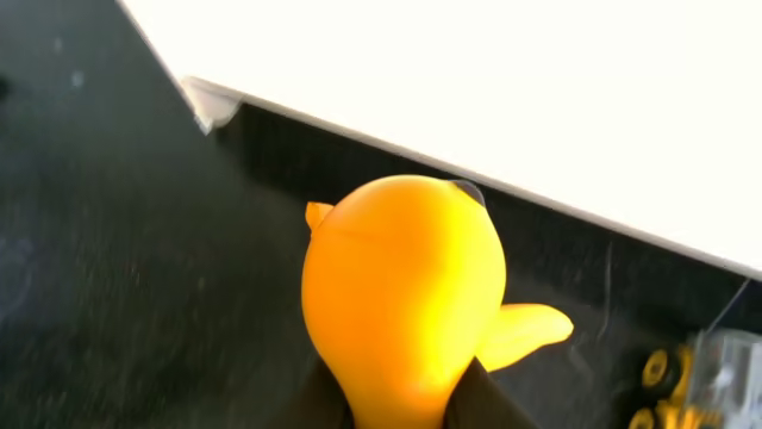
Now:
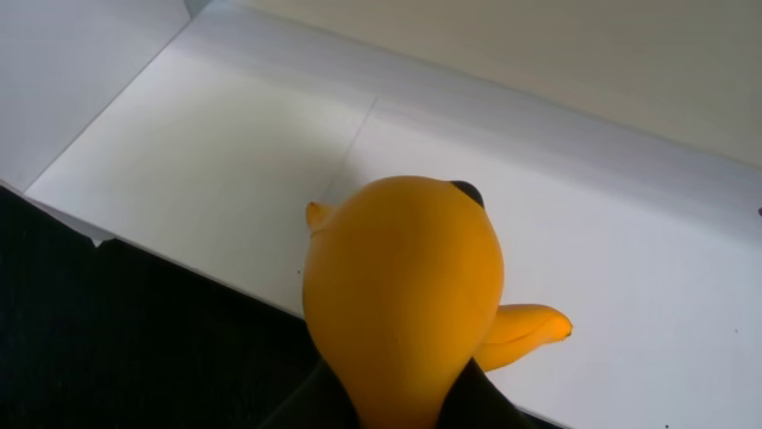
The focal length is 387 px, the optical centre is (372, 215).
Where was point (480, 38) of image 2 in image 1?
out of view
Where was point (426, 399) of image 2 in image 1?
on the gripper
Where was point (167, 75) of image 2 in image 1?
out of view
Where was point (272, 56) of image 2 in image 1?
out of view
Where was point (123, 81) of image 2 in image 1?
out of view
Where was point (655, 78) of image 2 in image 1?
out of view
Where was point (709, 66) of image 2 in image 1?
out of view
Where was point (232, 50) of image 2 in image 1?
out of view
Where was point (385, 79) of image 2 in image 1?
out of view
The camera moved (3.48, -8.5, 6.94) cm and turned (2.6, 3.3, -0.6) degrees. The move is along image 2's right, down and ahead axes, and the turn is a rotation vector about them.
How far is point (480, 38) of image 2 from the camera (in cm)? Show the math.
Match in image 1: out of view, so can't triangulate
Depth by eye ≈ 24.9 cm
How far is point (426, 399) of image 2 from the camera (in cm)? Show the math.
Match in image 1: it moves with the camera, so can't triangulate
Depth by eye ≈ 6.4 cm
